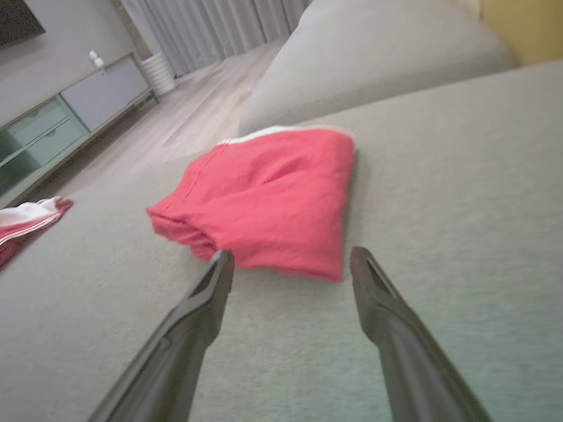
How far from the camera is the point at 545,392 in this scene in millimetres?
113

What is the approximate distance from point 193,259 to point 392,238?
166 mm

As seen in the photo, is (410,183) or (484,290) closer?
(484,290)

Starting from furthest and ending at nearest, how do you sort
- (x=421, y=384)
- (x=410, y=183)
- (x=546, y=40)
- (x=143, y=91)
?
(x=143, y=91)
(x=546, y=40)
(x=410, y=183)
(x=421, y=384)

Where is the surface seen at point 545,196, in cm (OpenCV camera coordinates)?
(17.1, -1.0, 17.9)

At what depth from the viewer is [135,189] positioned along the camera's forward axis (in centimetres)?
44.0

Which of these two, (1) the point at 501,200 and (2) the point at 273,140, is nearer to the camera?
(1) the point at 501,200

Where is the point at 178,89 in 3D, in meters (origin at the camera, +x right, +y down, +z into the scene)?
(-1.145, -1.352, 3.329)

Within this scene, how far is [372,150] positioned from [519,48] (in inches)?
18.58

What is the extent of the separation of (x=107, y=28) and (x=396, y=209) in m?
3.897

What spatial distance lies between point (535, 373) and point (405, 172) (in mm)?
163

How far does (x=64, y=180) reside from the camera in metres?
2.217

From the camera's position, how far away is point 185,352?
66mm

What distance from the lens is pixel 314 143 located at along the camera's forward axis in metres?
0.250

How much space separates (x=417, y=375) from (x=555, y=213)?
17.8 centimetres

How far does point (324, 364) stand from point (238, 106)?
202.3 cm

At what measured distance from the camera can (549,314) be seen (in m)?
0.132

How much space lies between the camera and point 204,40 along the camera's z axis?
12.316 ft

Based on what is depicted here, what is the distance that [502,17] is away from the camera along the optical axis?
56.3cm

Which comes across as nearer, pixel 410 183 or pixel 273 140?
pixel 410 183

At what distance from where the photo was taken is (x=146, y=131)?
2.417 m

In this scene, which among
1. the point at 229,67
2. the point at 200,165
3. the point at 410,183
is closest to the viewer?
the point at 410,183

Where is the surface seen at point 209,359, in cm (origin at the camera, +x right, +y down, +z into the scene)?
(-4.7, 9.7, 18.2)
